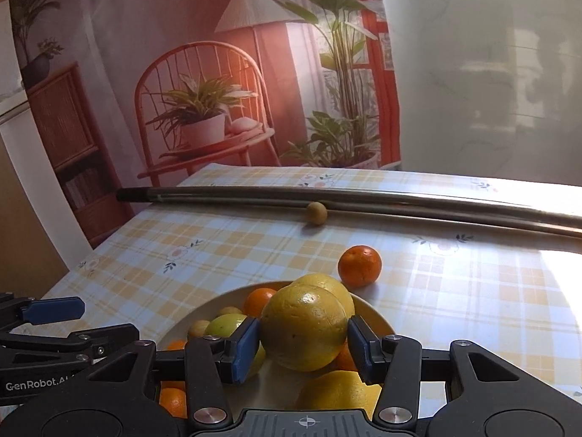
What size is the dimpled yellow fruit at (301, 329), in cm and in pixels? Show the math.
True size ≈ 4.0 cm
Edge pixels: (285, 367), (321, 287)
Size in pixels = √((321 − 285)² + (367 − 287)²) = 88 px
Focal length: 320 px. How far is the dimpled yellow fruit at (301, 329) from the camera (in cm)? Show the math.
Distance = focal length × true size / size in pixels = 320 × 4.0 / 88 = 14.5 cm
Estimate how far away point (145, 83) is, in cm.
75.1
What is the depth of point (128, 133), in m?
0.808
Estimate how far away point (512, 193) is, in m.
0.364
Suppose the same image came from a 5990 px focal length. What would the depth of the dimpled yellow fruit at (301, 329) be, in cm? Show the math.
Distance = focal length × true size / size in pixels = 5990 × 4.0 / 88 = 272.3 cm
